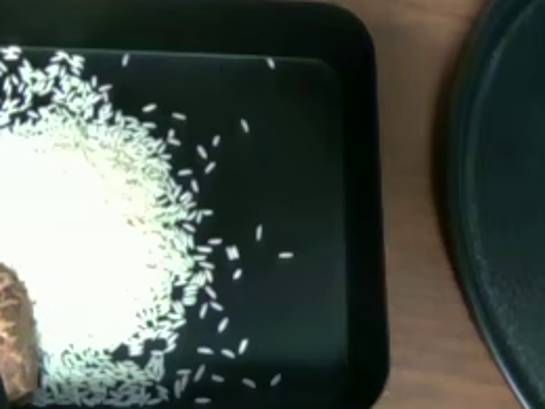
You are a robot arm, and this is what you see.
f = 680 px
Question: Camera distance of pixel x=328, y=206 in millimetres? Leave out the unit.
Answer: 328

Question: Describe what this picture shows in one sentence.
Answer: A black tray holding a pile of white, rice-like grains sits on a wooden surface beside a dark round object, with a brown object partly visible at the left edge.

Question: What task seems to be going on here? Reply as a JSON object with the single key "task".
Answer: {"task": "handling or scooping rice-like grains in a tray"}

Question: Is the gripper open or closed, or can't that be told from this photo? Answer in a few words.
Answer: Can't be told

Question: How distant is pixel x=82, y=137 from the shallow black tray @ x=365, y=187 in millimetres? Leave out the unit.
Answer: 135

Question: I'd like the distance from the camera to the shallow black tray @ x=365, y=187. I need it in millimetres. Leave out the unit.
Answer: 318

